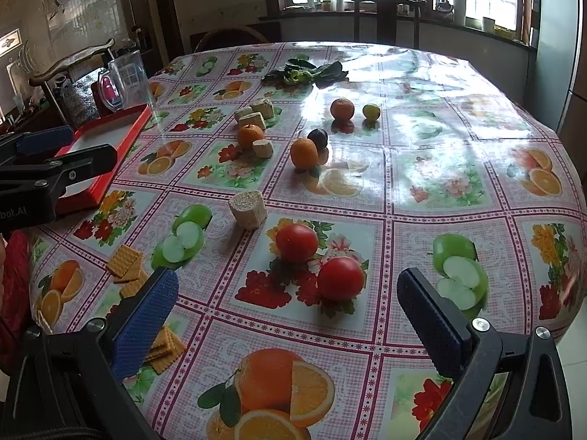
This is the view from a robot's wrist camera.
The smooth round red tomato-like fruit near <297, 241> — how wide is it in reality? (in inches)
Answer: 1.3
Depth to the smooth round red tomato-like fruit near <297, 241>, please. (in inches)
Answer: 7.7
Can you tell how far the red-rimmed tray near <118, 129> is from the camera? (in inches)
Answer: 18.8
